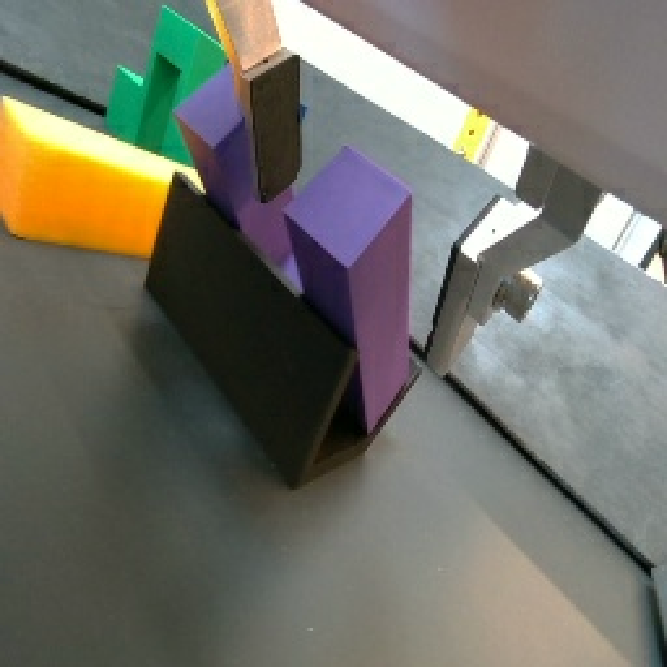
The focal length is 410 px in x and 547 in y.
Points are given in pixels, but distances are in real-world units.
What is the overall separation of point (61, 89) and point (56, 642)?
41.9 cm

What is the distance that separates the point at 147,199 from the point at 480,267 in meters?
0.187

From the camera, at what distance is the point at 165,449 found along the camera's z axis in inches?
5.51

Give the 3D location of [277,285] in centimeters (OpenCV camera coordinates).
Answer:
(-1.9, -1.5, 16.1)

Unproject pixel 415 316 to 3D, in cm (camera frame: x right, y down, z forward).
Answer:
(8.5, -1.4, 38.8)

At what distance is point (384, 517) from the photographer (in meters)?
0.176

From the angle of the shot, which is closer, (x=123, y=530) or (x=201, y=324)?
(x=123, y=530)

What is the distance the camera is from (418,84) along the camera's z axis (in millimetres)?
659

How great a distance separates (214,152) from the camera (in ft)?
0.504

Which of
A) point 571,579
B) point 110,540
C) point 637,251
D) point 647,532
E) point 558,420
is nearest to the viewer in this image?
point 110,540

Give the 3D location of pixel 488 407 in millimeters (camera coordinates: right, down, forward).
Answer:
(136, 45, 340)

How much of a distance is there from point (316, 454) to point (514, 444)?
232mm

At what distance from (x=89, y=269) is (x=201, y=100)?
0.087m

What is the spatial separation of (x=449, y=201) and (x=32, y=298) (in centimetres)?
39.3

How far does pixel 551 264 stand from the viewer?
1.298 ft

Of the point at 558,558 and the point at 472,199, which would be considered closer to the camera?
the point at 558,558

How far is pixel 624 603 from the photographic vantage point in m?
0.231

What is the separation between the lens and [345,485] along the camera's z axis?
6.98 inches

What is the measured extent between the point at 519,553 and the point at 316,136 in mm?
429

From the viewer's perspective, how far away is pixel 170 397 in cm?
16.1

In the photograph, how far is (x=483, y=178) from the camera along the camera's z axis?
455 mm

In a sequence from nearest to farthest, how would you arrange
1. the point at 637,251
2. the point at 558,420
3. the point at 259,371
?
the point at 259,371
the point at 558,420
the point at 637,251

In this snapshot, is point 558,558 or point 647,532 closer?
point 558,558
